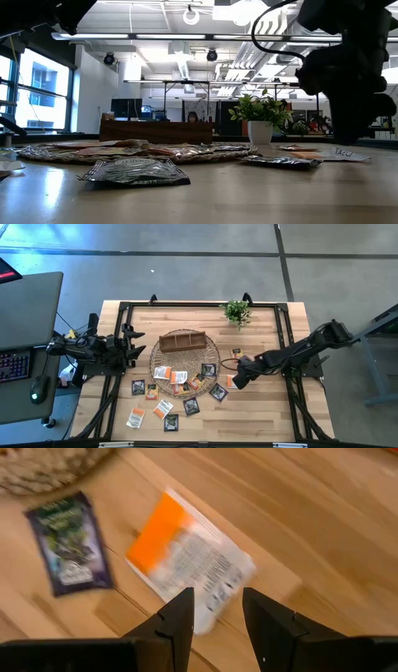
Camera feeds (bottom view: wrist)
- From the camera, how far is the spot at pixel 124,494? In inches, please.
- 5.4 inches.
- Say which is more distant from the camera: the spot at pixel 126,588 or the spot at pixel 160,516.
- The spot at pixel 126,588.
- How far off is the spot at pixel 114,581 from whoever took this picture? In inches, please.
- 6.2 inches.
